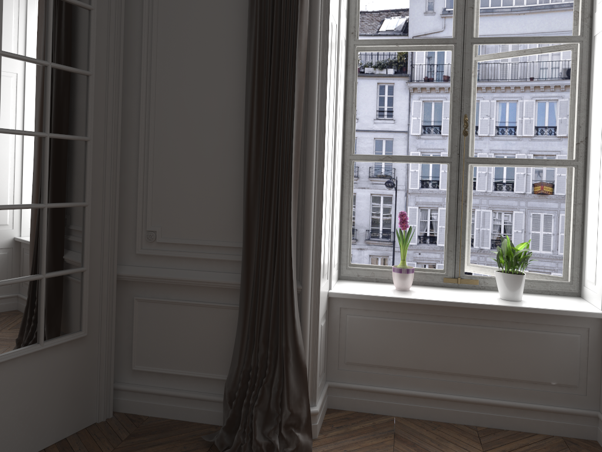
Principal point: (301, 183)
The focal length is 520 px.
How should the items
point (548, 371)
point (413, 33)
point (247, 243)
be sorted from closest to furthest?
point (247, 243) < point (548, 371) < point (413, 33)

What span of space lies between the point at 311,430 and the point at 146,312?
109 cm

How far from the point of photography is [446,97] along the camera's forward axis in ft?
19.7

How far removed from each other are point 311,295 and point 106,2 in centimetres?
188

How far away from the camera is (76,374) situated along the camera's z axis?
2.65 meters

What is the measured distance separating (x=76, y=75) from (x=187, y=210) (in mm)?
884

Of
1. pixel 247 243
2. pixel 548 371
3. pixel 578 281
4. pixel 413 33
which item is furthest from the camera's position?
pixel 413 33

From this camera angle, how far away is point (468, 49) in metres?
3.19

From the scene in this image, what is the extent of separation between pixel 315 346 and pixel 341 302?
1.32ft

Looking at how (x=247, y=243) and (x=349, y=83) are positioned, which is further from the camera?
(x=349, y=83)

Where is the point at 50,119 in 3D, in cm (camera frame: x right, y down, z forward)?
(-119, -30, 247)

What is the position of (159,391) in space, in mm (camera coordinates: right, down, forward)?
(-777, 1138, 2855)

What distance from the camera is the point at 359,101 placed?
20.1ft

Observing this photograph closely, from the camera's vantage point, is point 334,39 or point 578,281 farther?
point 578,281

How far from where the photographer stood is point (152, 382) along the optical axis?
9.52ft

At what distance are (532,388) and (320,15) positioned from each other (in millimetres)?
2308

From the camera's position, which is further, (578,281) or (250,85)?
(578,281)

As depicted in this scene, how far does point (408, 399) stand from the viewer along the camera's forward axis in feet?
9.71

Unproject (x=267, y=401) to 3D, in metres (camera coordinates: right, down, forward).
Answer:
(-0.17, 1.09, 2.60)

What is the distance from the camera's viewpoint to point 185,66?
285 cm

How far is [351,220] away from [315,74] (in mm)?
1183

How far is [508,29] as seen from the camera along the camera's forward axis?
19.2ft

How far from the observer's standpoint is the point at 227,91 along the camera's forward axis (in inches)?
110
